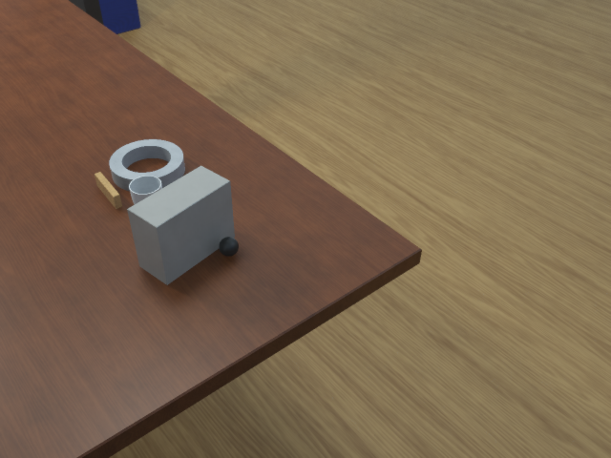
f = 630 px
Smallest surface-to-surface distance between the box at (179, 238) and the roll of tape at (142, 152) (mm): 108
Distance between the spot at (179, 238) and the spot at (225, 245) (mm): 72
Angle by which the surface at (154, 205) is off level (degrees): 0
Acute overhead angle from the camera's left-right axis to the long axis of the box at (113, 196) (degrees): 54
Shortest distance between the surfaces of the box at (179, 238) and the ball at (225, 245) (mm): 5
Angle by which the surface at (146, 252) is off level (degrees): 90
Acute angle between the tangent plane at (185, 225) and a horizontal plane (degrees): 90
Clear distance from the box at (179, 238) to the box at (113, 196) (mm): 121
